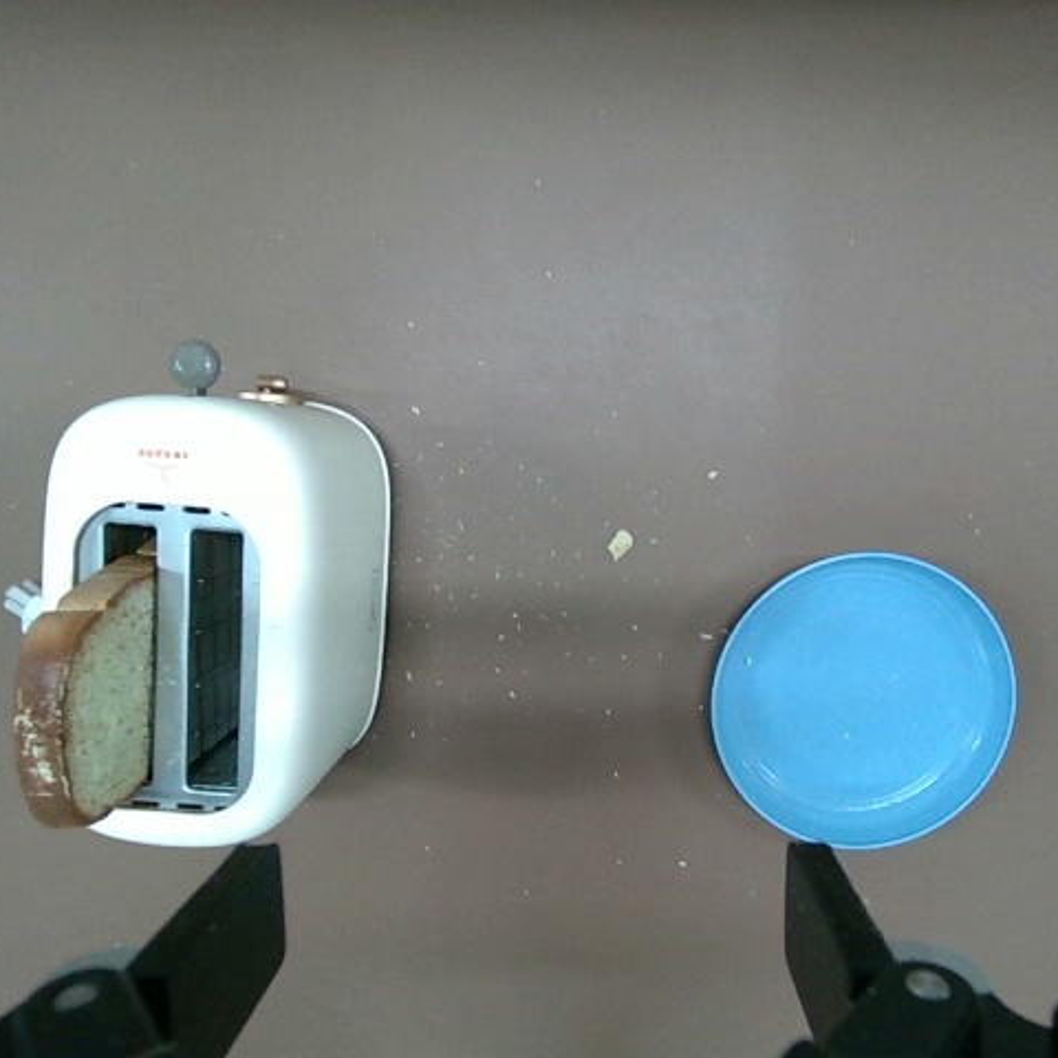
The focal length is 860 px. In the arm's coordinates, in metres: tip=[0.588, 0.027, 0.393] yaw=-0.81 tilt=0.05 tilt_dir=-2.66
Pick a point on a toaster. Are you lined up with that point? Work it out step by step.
Toaster: pixel (254, 490)
Going straight down, the gripper lands at: (584, 549)
Offset right in the picture ~ -0.148 m
Offset up in the picture ~ 0.055 m
Picture right, in the arm's axes = (cos(yaw), sin(yaw)) = (cos(-0.81), sin(-0.81)) = (0.689, -0.724)
Picture up, in the arm's axes = (-sin(yaw), cos(yaw)) = (0.724, 0.689)
Move = offset right * picture right + offset up * picture up = -0.148 * (0.689, -0.724) + 0.055 * (0.724, 0.689) = (-0.062, 0.145) m
Target = tip + move = (0.588, 0.027) + (-0.062, 0.145) = (0.526, 0.172) m
Length of the move = sqrt((-0.062)**2 + 0.145**2) = 0.158 m
Lined up (within 0.02 m)? 0.158 >= 0.02, so no
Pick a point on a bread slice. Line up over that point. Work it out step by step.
Bread slice: pixel (87, 651)
Going straight down, the gripper lands at: (584, 549)
Offset right in the picture ~ -0.200 m
Offset up in the picture ~ -0.006 m
Picture right, in the arm's axes = (cos(yaw), sin(yaw)) = (cos(-0.81), sin(-0.81)) = (0.689, -0.724)
Picture up, in the arm's axes = (-sin(yaw), cos(yaw)) = (0.724, 0.689)
Move = offset right * picture right + offset up * picture up = -0.200 * (0.689, -0.724) + (-0.006) * (0.724, 0.689) = (-0.142, 0.141) m
Target = tip + move = (0.588, 0.027) + (-0.142, 0.141) = (0.446, 0.168) m
Length of the move = sqrt((-0.142)**2 + 0.141**2) = 0.200 m
Lined up to begin with (within 0.02 m)? 0.200 >= 0.02, so no
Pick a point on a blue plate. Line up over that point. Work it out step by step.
Blue plate: pixel (865, 673)
Going straight down, the gripper lands at: (584, 549)
Offset right in the picture ~ 0.184 m
Offset up in the picture ~ -0.085 m
Picture right, in the arm's axes = (cos(yaw), sin(yaw)) = (cos(-0.81), sin(-0.81)) = (0.689, -0.724)
Picture up, in the arm's axes = (-sin(yaw), cos(yaw)) = (0.724, 0.689)
Move = offset right * picture right + offset up * picture up = 0.184 * (0.689, -0.724) + (-0.085) * (0.724, 0.689) = (0.065, -0.192) m
Target = tip + move = (0.588, 0.027) + (0.065, -0.192) = (0.653, -0.165) m
Length of the move = sqrt(0.065**2 + (-0.192)**2) = 0.203 m
Lined up to begin with (within 0.02 m)? 0.203 >= 0.02, so no
